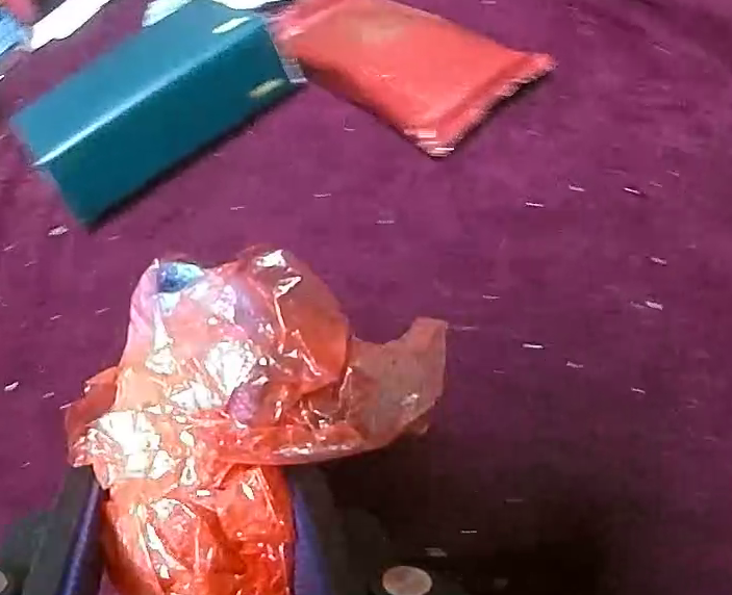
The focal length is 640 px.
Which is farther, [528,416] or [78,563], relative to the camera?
[528,416]

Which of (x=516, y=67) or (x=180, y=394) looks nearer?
(x=180, y=394)

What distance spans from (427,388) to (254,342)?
0.133 feet

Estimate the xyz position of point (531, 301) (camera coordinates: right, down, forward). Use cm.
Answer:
(5.9, 0.1, 22.2)

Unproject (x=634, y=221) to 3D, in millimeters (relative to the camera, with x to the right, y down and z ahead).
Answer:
(106, -28, 232)

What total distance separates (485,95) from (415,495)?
0.602 feet

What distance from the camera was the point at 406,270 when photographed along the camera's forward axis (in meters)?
0.245

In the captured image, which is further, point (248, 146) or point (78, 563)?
point (248, 146)

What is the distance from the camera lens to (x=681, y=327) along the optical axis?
199mm

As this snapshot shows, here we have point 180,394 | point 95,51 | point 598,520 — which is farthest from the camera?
point 95,51

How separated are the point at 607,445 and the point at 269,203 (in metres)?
0.185

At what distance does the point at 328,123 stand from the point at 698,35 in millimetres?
212

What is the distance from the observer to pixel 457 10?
1.199 feet

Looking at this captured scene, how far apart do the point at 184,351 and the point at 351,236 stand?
0.545 ft

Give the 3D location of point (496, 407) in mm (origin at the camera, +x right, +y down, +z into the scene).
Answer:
(42, 34, 200)

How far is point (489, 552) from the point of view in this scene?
0.170 m

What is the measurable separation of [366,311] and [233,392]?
137 mm

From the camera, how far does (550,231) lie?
239 mm

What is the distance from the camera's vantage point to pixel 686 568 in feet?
0.494

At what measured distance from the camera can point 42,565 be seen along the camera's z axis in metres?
0.073

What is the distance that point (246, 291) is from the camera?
4.49 inches

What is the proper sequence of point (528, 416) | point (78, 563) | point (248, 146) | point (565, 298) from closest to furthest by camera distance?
1. point (78, 563)
2. point (528, 416)
3. point (565, 298)
4. point (248, 146)

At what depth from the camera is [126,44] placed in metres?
0.336
